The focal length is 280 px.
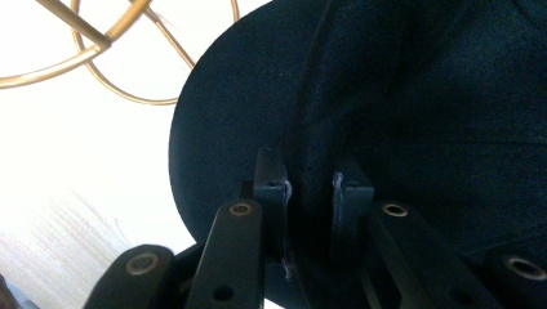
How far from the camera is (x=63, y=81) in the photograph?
0.895 ft

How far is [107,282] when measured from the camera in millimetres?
52

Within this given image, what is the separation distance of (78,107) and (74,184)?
79mm

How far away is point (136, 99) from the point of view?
276 millimetres

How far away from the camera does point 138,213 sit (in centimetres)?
29.0

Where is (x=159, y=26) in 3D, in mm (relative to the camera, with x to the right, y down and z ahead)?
(-109, -123, 268)

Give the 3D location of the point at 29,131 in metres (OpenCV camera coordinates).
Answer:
(-0.243, -0.022, 0.277)

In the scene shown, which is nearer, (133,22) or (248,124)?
(248,124)

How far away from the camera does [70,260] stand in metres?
0.292

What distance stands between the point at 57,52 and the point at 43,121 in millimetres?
70

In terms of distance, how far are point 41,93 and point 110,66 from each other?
72 mm

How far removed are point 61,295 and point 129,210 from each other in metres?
0.120

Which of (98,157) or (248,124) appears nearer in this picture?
(248,124)

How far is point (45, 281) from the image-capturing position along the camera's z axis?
29.3 centimetres

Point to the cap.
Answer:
(413, 110)

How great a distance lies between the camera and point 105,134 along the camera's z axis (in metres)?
0.280

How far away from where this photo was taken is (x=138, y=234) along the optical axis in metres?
0.292
